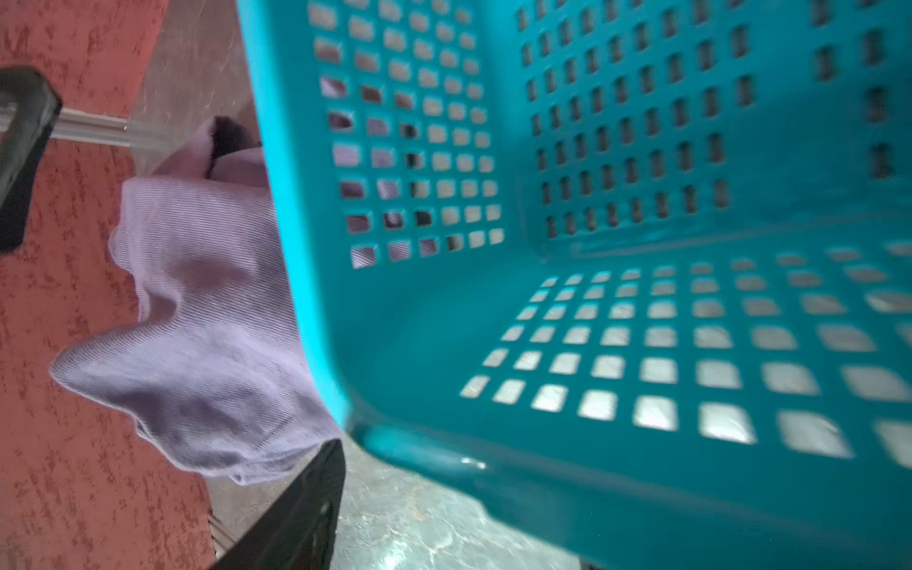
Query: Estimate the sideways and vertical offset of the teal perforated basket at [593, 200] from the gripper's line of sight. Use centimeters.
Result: Right by 6.4 centimetres, up by 5.3 centimetres.
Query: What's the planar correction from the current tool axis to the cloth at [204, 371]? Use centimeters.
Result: Left by 14.1 centimetres, down by 3.6 centimetres.
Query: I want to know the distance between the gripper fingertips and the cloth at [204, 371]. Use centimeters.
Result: About 16.5 centimetres.
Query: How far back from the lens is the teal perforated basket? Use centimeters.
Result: About 14.7 centimetres.
